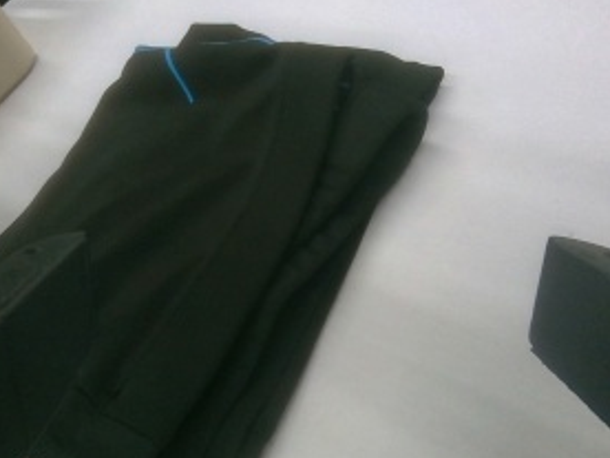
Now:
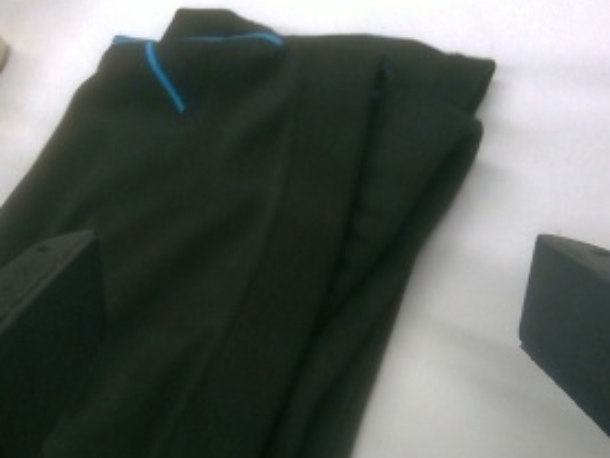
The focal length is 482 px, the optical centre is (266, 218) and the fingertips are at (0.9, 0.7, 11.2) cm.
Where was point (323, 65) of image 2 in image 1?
[305, 61]
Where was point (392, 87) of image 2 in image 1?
[358, 80]
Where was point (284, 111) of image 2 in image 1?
[271, 99]
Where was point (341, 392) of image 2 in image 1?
[302, 314]
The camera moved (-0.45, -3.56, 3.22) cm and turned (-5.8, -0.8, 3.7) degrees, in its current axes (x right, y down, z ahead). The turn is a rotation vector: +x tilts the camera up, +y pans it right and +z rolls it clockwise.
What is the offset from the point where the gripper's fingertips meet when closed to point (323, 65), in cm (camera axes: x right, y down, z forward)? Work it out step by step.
Match in image 1: (305, 61)
Lens distortion: small
Without the rotation = (305, 61) rotated by (5.8, 0.8, -3.7) degrees = (301, 2)
Disparity in y = 2 − 65 = -63 px
Pixels from centre = 2 − 218 = -216 px
Depth = (focal length × move down − pixels from centre × move ahead) / disparity = (482 × (-3.56) − (-216) × 3.22) / (-63) = (-1715.92 − (-695.52)) / (-63) = -1020.4 / (-63) = 16.2 cm
Right of the camera = (x − centre x) × depth / focal length = (323 − 266) × 16.2 / 482 = 1.9 cm
Down from the camera = (y − centre y) × depth / focal length = (65 − 218) × 16.2 / 482 = -5.1 cm
Offset = (right, down, depth) − fingertips = (1.9, -5.1, 16.2) − (0.9, 0.7, 11.2) = (1.0, -5.8, 5.0) cm
Would the fingertips close on that exact spot? no
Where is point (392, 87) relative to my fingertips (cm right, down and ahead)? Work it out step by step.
Match in image 1: (358, 80)
Lens distortion: small
Without the rotation = (358, 80) rotated by (5.8, 0.8, -3.7) degrees = (357, 19)
Disparity in y = 19 − 87 = -68 px
Pixels from centre = 19 − 218 = -199 px
Depth = (focal length × move down − pixels from centre × move ahead) / disparity = (482 × (-3.56) − (-199) × 3.22) / (-68) = (-1715.92 − (-640.78)) / (-68) = -1075.14 / (-68) = 15.8 cm
Right of the camera = (x − centre x) × depth / focal length = (392 − 266) × 15.8 / 482 = 4.1 cm
Down from the camera = (y − centre y) × depth / focal length = (87 − 218) × 15.8 / 482 = -4.3 cm
Offset = (right, down, depth) − fingertips = (4.1, -4.3, 15.8) − (0.9, 0.7, 11.2) = (3.2, -5.0, 4.6) cm
Would the fingertips close on that exact spot? no
